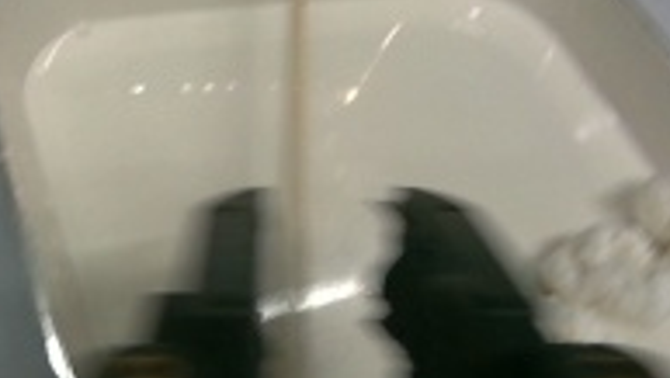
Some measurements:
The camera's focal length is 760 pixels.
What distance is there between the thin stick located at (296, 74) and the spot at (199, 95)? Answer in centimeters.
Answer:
approx 2.4cm
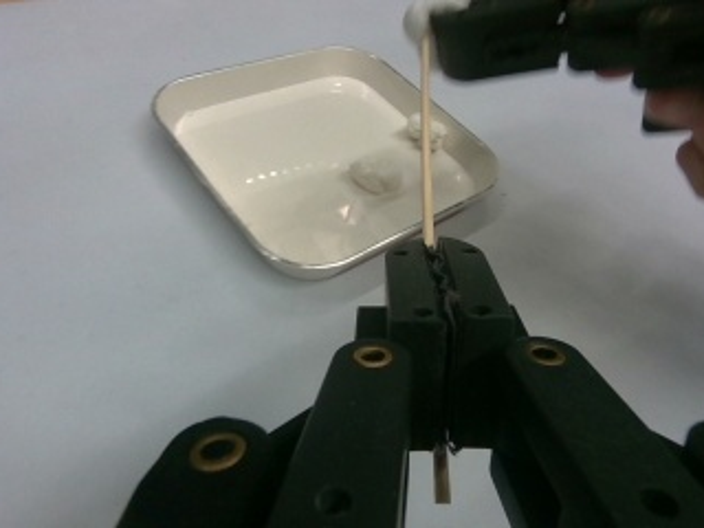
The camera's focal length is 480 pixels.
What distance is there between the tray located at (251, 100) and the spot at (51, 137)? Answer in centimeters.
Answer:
approx 10.7cm
